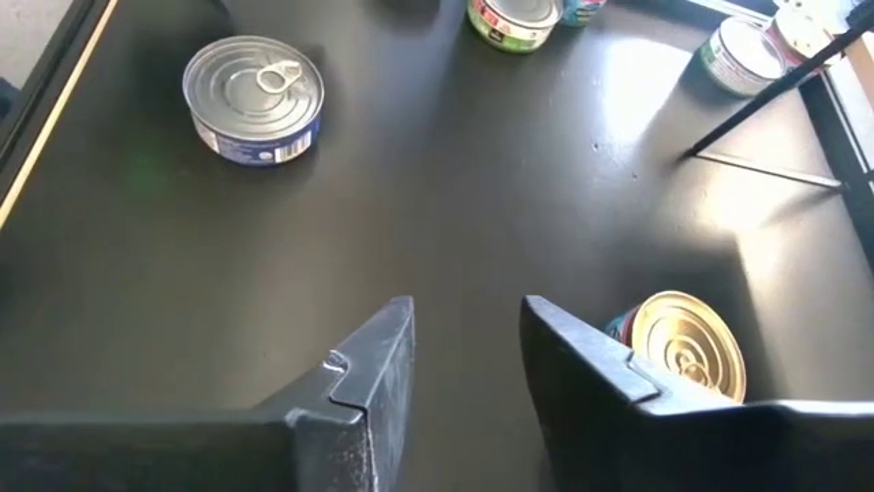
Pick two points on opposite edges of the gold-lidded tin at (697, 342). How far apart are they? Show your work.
Real span ≈ 8.5 cm
Endpoints: (632, 310), (743, 364)
Apparent span = √((743 - 632)² + (364 - 310)²) = 123 px
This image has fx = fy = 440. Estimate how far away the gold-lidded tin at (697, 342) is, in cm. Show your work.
Depth = focal length × real span / apparent span = 440 × 8.5 / 123 = 30.4 cm
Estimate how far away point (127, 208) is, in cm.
27.3
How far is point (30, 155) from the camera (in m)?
0.269
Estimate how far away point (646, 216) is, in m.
0.387
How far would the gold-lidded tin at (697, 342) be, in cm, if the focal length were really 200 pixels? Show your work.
Depth = focal length × real span / apparent span = 200 × 8.5 / 123 = 13.8 cm
